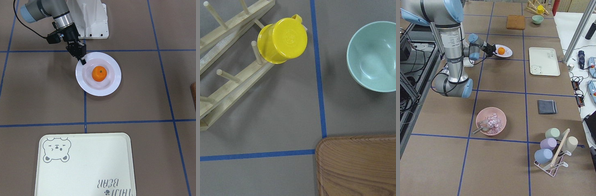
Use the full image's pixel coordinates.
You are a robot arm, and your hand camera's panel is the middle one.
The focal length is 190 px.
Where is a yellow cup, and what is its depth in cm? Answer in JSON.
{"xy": [282, 38], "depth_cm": 31.2}
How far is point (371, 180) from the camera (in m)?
0.374
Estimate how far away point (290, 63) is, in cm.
42.2
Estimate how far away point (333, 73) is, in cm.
41.2
